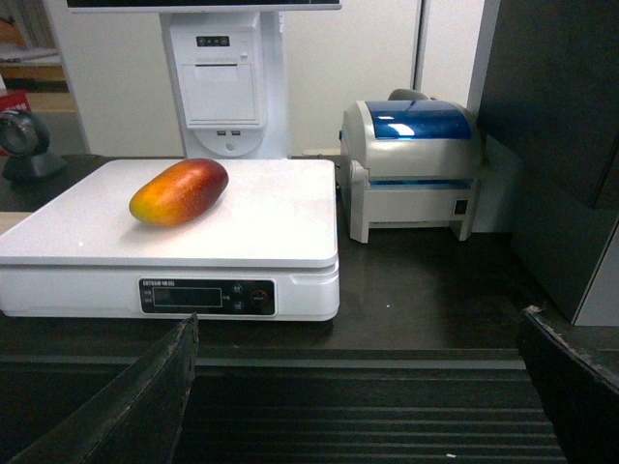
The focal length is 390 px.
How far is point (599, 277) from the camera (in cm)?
37.3
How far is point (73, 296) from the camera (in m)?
0.385
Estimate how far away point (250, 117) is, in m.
0.614
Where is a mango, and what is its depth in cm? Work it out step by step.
Position in the image: (178, 190)
Edge pixels: (163, 171), (197, 216)
Apparent size = √((197 − 163)² + (216 − 171)²) = 56 px
True size ≈ 5.8 cm
Depth = focal length × true size ÷ apparent size = 390 × 5.8 ÷ 56 = 40.4 cm
